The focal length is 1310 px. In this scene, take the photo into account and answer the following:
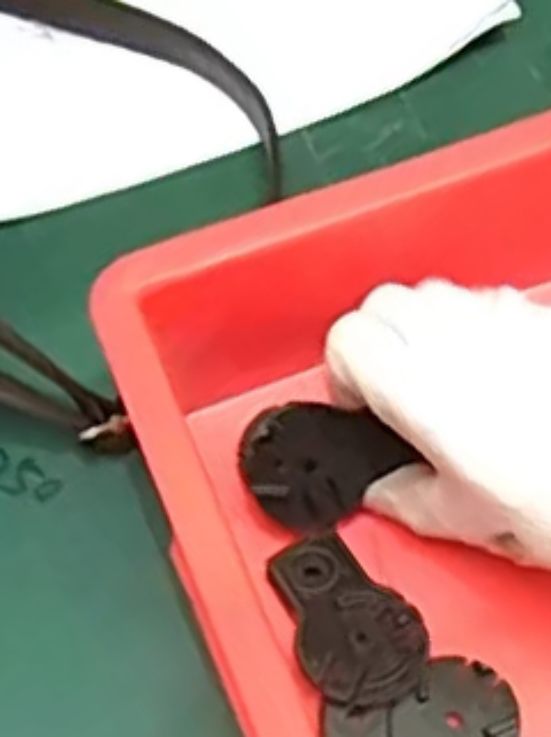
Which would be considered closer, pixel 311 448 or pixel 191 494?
pixel 191 494

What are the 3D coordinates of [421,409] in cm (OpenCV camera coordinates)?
(4.3, 1.2, 38.6)

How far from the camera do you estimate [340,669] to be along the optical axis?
40.6 centimetres

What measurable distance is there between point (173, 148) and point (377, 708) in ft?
0.80

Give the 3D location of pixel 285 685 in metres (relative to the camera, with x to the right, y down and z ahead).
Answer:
(0.003, 0.085, 0.344)

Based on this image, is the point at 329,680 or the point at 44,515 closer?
the point at 329,680

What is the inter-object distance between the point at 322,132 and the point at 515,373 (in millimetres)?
177

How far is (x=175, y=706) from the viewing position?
42.5 centimetres

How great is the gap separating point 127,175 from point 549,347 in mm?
201

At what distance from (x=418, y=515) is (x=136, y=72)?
9.25 inches

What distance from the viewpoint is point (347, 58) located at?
557mm

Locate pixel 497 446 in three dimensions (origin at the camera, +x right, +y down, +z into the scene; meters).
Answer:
(0.065, 0.023, 0.383)

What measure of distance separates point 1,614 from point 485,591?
0.16 m

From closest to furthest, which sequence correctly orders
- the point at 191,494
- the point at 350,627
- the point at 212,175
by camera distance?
the point at 191,494, the point at 350,627, the point at 212,175

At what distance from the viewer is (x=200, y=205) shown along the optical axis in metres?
0.53

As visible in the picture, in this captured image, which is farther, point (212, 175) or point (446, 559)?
point (212, 175)

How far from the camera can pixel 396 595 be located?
424 millimetres

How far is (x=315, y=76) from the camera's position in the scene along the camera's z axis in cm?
55.2

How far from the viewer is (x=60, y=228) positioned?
20.52 inches

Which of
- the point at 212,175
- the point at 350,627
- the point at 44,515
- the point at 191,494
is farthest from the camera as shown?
the point at 212,175

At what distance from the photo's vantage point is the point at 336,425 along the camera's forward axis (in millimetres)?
436

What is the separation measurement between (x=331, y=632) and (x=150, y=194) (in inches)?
7.88

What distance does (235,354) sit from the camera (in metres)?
0.47
